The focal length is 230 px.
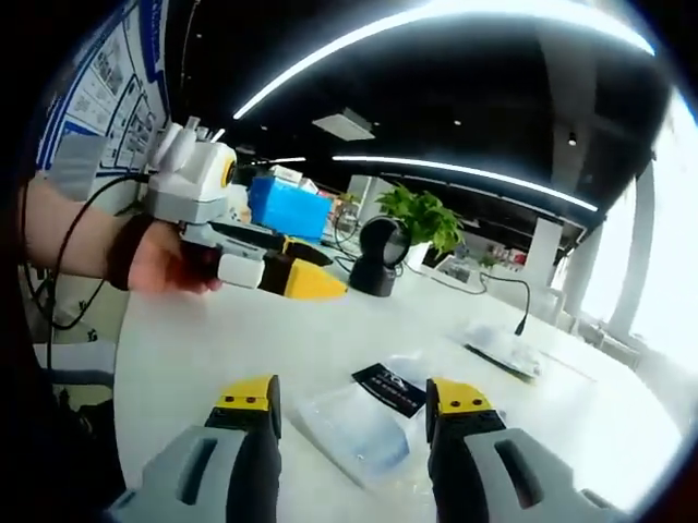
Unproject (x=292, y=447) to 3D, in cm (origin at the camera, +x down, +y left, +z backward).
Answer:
(9.2, 3.6, -9.0)

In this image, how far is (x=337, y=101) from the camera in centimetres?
306.2

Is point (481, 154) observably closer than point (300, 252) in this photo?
No

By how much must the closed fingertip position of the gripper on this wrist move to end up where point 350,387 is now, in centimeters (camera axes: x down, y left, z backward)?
(2.7, 2.0, -1.9)

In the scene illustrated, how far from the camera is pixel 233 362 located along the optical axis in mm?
135

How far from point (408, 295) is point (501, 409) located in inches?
12.66

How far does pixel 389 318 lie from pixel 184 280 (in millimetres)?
256

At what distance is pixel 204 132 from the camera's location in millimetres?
3821

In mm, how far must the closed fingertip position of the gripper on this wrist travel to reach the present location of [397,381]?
57

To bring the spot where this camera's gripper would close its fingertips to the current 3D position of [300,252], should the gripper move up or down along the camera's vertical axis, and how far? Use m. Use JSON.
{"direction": "up", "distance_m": 0.073}

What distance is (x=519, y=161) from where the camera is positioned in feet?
8.892

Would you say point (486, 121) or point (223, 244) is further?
point (486, 121)

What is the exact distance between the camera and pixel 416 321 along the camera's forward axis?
1.101ft

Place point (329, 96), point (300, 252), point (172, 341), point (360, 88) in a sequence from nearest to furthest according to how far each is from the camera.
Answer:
point (172, 341)
point (300, 252)
point (360, 88)
point (329, 96)

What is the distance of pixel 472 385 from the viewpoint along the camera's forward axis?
197mm

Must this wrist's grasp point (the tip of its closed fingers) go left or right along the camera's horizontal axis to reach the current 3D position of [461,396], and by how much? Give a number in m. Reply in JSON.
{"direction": "right", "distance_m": 0.031}

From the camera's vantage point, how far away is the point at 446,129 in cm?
287.9

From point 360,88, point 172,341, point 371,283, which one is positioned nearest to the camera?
point 172,341

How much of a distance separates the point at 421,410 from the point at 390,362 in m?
0.069

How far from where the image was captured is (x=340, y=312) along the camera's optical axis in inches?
11.24

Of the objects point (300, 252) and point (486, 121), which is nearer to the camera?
point (300, 252)

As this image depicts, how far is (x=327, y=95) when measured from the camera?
291.1 centimetres

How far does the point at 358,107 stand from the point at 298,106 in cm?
124.7

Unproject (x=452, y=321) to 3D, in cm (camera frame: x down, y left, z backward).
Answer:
(9.5, -16.1, -39.0)

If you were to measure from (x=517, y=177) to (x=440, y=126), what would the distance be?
158.1 centimetres

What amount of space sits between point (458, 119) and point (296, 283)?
11.227 feet

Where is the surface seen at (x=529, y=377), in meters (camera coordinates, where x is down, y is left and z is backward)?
(0.152, -0.234, -0.236)
